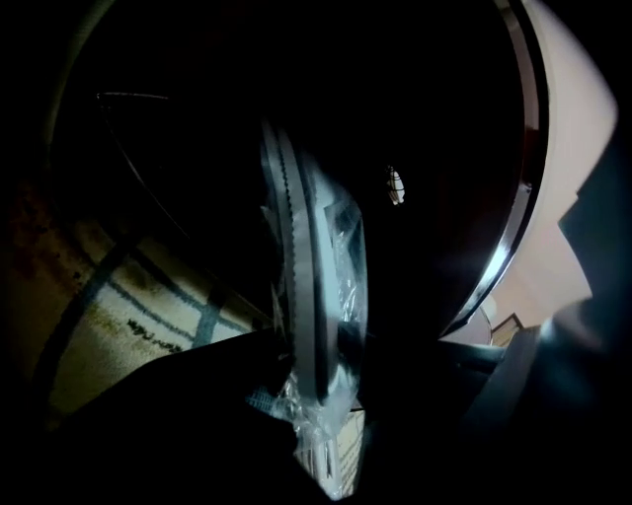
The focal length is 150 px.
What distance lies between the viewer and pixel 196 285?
16.3 centimetres

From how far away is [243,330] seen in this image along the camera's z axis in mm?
204

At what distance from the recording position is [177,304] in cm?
13.0

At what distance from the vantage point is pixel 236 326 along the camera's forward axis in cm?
19.6

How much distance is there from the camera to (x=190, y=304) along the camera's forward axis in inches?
5.71

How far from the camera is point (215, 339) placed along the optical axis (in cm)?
15.6

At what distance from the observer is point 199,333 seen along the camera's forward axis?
0.461 feet

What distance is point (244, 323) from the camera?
21.3 centimetres
